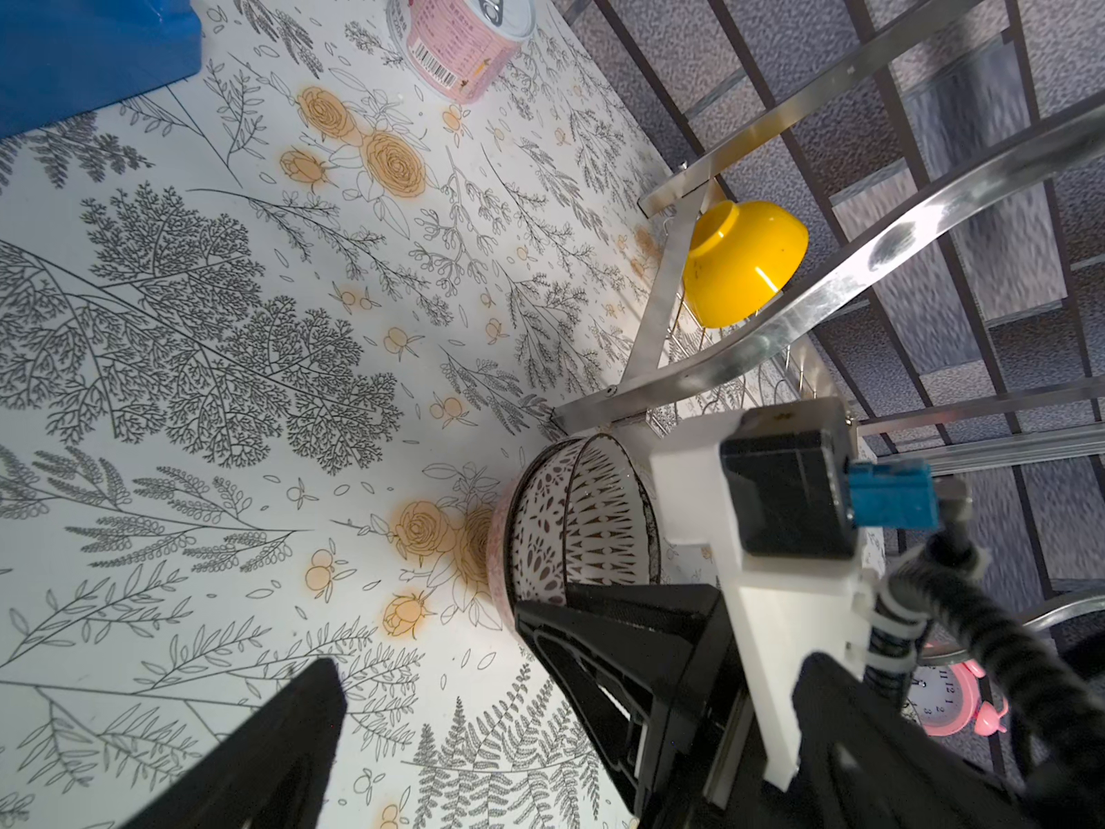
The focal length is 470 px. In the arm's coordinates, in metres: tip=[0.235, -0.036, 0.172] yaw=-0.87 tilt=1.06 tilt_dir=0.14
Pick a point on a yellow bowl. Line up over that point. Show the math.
Yellow bowl: at (748, 240)
Spot straight below the gripper: (315, 635)
Error right in the picture ≈ 0.235 m
Error up in the picture ≈ 0.258 m
Picture right, in the arm's axes = (cos(yaw), sin(yaw)) = (cos(-0.87), sin(-0.87)) = (0.645, -0.764)
Picture up, in the arm's axes = (-sin(yaw), cos(yaw)) = (0.764, 0.645)
Move = error right * picture right + error up * picture up = 0.235 * (0.645, -0.764) + 0.258 * (0.764, 0.645) = (0.349, -0.013) m
Target = tip + move = (0.235, -0.036) + (0.349, -0.013) = (0.584, -0.049) m
Distance to move = sqrt(0.349^2 + (-0.013)^2) = 0.349 m
Lined up before the move (within 0.02 m)? 0.349 >= 0.02, so no
